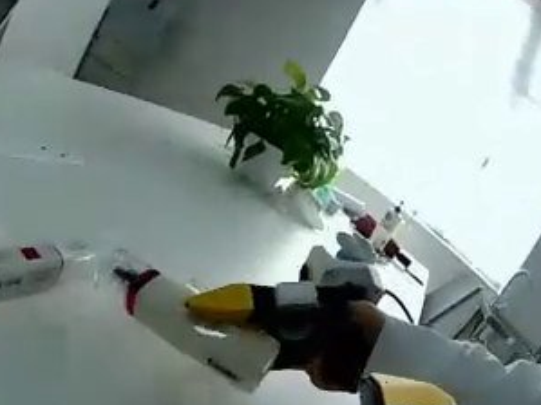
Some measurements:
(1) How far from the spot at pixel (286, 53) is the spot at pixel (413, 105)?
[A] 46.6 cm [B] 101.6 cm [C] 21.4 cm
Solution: B
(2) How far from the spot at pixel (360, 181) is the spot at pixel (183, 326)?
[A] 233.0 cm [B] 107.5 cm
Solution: A
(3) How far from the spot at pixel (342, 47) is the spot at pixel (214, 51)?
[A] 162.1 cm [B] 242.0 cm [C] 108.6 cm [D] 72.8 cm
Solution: C
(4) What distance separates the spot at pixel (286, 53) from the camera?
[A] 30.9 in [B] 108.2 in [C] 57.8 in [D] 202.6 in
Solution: B
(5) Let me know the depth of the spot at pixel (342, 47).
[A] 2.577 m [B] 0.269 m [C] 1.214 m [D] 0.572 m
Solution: A
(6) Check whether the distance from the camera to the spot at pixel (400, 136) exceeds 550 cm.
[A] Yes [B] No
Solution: B
